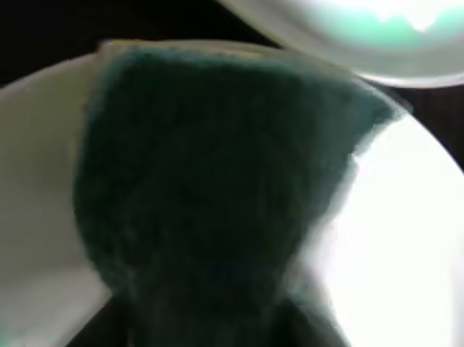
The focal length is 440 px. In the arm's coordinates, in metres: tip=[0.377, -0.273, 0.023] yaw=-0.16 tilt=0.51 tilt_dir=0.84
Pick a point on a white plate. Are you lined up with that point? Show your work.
White plate: at (426, 0)
Spot straight below the gripper: (198, 315)
Error right in the image: about 0.072 m
Error up in the image: about 0.080 m
Image right, in the arm's axes = (cos(yaw), sin(yaw)) = (cos(-0.16), sin(-0.16)) = (0.987, -0.159)
Image up, in the arm's axes = (-sin(yaw), cos(yaw)) = (0.159, 0.987)
Move = error right * image right + error up * image up = 0.072 * (0.987, -0.159) + 0.080 * (0.159, 0.987) = (0.084, 0.068) m
Target = tip + move = (0.377, -0.273) + (0.084, 0.068) = (0.461, -0.205) m
Length of the move = sqrt(0.084^2 + 0.068^2) = 0.108 m
Lined up (within 0.02 m)? 0.108 >= 0.02, so no
